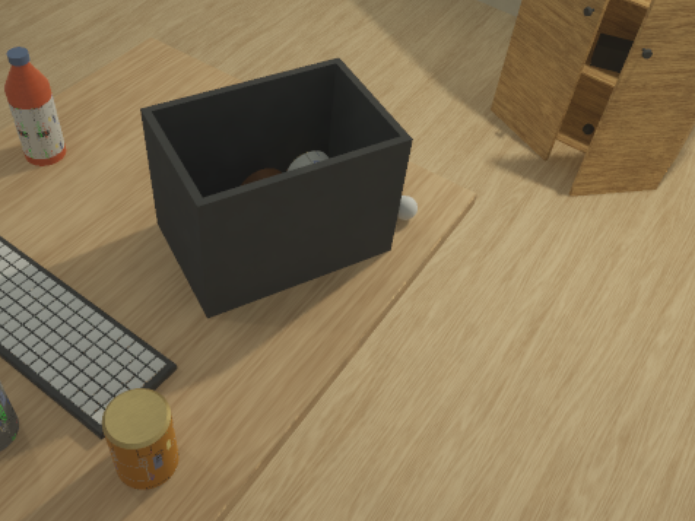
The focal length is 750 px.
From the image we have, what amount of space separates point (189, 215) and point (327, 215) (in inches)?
7.43

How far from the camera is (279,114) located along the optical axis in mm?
1092

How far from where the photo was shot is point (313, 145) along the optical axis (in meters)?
1.18

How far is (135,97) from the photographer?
4.381 feet

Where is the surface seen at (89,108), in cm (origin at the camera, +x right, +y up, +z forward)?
(-45.5, 26.8, 130.4)

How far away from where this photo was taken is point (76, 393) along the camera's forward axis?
0.92m

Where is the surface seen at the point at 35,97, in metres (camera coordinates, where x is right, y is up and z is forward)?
(-0.468, 0.245, 1.105)

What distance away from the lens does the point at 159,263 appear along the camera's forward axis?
1.09 metres

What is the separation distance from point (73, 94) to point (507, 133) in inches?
67.98

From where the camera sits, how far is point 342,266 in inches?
43.67

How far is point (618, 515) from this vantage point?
177.9 cm

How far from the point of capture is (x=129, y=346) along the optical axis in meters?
0.97

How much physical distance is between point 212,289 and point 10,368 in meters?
0.28
